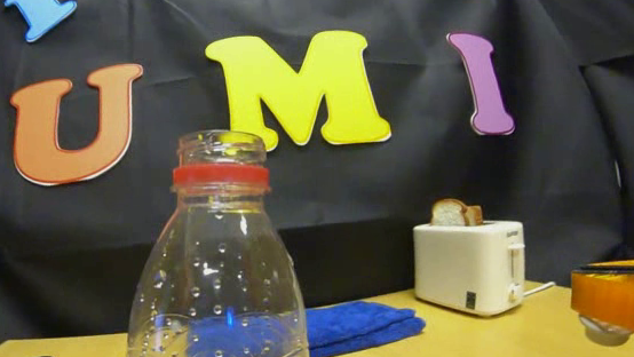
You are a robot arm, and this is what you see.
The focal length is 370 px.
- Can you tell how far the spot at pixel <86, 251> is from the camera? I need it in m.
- It's 0.543 m away.
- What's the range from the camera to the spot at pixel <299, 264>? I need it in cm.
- Depth: 64.5 cm.
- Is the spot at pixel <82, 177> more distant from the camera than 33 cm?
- yes
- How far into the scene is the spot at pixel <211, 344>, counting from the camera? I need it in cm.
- Around 8.0 cm.
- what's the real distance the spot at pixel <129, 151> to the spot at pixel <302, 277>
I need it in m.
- Approximately 0.415 m.
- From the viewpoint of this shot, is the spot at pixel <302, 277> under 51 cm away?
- no
